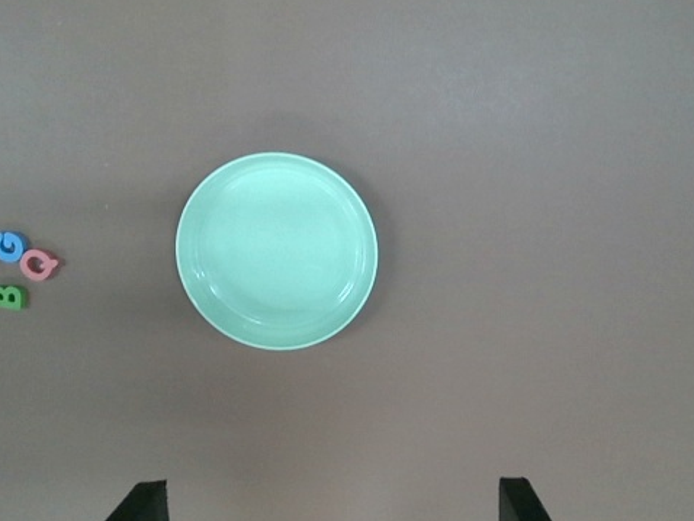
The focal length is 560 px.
The surface at <228, 302> to the surface at <206, 134>, how far?
(A) 17.0 cm
(B) 27.2 cm
=> (A) 17.0 cm
What distance separates the surface at <228, 302> from the camera?
(A) 97.2 cm
(B) 161.1 cm
(C) 58.7 cm
(D) 35.4 cm
=> (C) 58.7 cm
Please report the distance between the lens and the surface at <206, 195>.
(A) 55.6 cm
(B) 16.8 cm
(C) 30.5 cm
(D) 101.2 cm
=> (A) 55.6 cm
How far does the surface at <206, 195> sit from the surface at <465, 21>?
(A) 58.9 cm
(B) 14.8 cm
(C) 29.5 cm
(D) 117.3 cm
=> (C) 29.5 cm
Work out how far the surface at <349, 16> is from the camera's viewpoint.
(A) 53.1 cm
(B) 15.9 cm
(C) 29.1 cm
(D) 97.1 cm
=> (A) 53.1 cm
Quick one: depth of the surface at <443, 141>?
(A) 100.5 cm
(B) 183.1 cm
(C) 55.1 cm
(D) 333.6 cm
=> (C) 55.1 cm
camera to the surface at <465, 21> distance pls
(A) 32.8 cm
(B) 52.8 cm
(C) 84.9 cm
(D) 20.4 cm
=> (B) 52.8 cm
